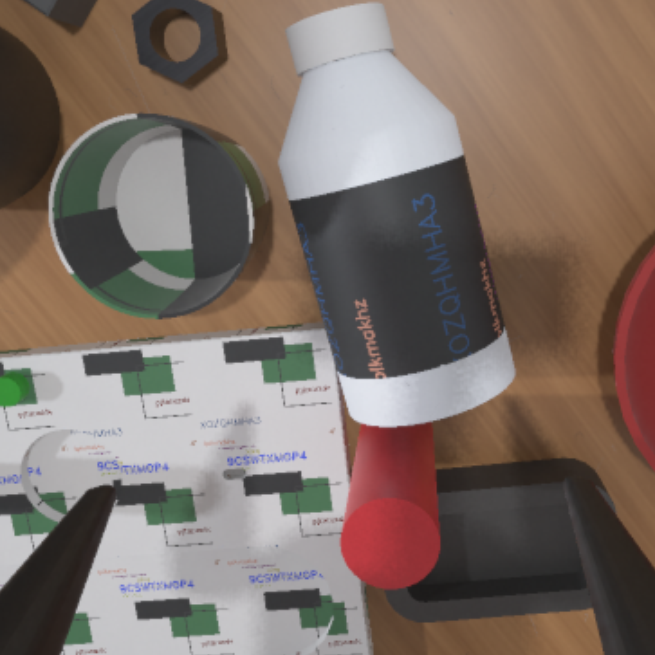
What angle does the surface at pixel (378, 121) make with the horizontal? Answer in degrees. 35°.
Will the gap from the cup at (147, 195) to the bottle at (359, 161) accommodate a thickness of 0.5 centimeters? Yes.
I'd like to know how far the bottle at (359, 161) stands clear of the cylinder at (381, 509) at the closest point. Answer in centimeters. 0.9 centimeters.
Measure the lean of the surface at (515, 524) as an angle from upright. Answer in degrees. 90°.
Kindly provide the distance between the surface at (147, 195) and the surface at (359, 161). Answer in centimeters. 9.4 centimeters.
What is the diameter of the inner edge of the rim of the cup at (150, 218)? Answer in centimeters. 5.8 centimeters.
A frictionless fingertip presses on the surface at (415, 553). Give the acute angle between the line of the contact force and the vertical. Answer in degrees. 0°.
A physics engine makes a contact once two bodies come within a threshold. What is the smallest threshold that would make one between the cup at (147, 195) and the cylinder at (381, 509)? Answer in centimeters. 6.5 centimeters.
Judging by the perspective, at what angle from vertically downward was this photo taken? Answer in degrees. 17°.
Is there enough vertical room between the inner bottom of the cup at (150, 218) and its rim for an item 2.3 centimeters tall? Yes.
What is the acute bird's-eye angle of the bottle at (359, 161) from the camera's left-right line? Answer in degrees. 74°.
